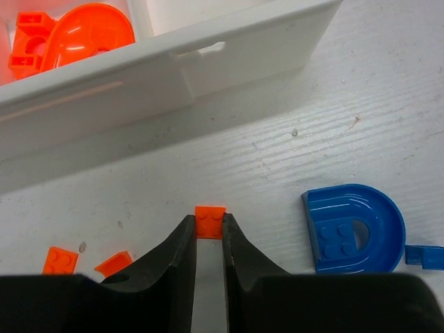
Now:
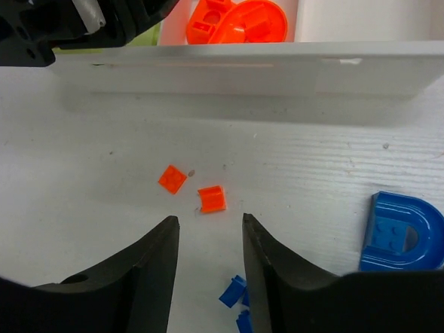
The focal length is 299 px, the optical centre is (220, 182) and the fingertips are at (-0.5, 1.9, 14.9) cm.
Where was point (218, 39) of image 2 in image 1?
[50, 69]
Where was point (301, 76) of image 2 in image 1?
[166, 83]
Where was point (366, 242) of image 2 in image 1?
[316, 256]
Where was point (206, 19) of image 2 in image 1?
[32, 50]
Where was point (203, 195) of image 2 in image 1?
[106, 272]
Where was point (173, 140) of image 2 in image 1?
[44, 214]
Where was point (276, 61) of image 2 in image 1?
[121, 75]
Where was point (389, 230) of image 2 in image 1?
[334, 234]
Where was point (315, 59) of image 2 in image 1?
[169, 58]
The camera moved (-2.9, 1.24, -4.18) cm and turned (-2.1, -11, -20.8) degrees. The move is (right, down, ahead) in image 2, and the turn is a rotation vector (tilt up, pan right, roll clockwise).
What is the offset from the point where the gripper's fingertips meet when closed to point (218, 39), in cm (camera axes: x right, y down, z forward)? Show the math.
In image 1: (50, 69)
Lens distortion: small
With the camera's turn undone = (50, 69) rotated by (2.1, 11, 20.8) degrees = (165, 24)
Disparity in x = 165 - 218 = -53 px
Pixels from centre = 165 - 220 = -55 px
Depth = (focal length · move right - pixels from centre · move ahead) / disparity = (299 · (-2.9) - (-55) · (-4.18)) / (-53) = (-867.1 - 229.9) / (-53) = -1097 / (-53) = 20.7 cm
Right of the camera ≈ -0.2 cm
Down from the camera ≈ -10.1 cm
Offset = (right, down, depth) - fingertips = (-0.2, -10.1, 20.7) - (-0.5, 1.9, 14.9) = (0.3, -12.0, 5.8) cm
Between the fingers? no
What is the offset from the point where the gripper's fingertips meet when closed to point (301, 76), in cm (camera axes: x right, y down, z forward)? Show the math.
In image 1: (166, 83)
Lens distortion: small
With the camera's turn undone = (166, 83) rotated by (2.1, 11, 20.8) degrees = (263, 69)
Disparity in x = 263 - 301 = -38 px
Pixels from centre = 263 - 220 = 43 px
Depth = (focal length · move right - pixels from centre · move ahead) / disparity = (299 · (-2.9) - 43 · (-4.18)) / (-38) = (-867.1 - (-179.74)) / (-38) = -687.36 / (-38) = 18.1 cm
Right of the camera = (x - centre x) · depth / focal length = (301 - 220) · 18.1 / 299 = 4.9 cm
Down from the camera = (y - centre y) · depth / focal length = (76 - 182) · 18.1 / 299 = -6.4 cm
Offset = (right, down, depth) - fingertips = (4.9, -6.4, 18.1) - (-0.5, 1.9, 14.9) = (5.4, -8.3, 3.2) cm
Between the fingers? no
